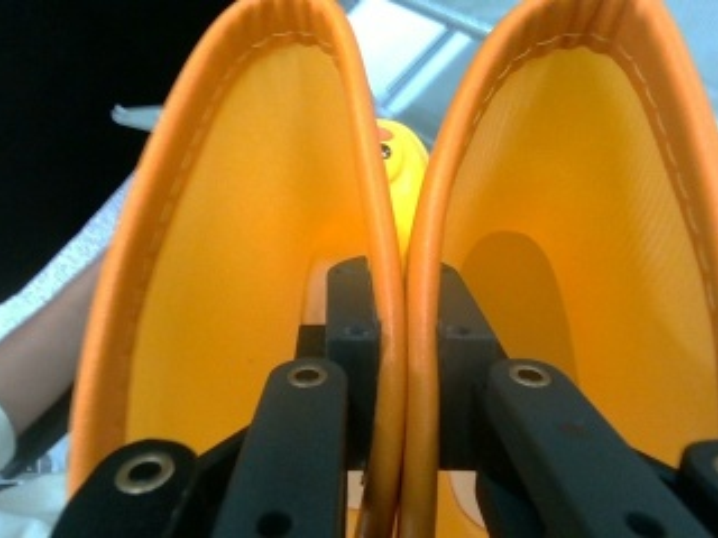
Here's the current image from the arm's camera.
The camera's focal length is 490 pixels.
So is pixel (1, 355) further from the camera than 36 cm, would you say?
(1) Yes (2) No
1
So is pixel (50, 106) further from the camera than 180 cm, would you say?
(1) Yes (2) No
2
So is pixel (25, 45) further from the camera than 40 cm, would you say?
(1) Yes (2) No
1
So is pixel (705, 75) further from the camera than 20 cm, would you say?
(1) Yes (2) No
1
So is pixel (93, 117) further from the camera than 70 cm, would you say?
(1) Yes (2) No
1
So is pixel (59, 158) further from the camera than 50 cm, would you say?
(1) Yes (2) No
1
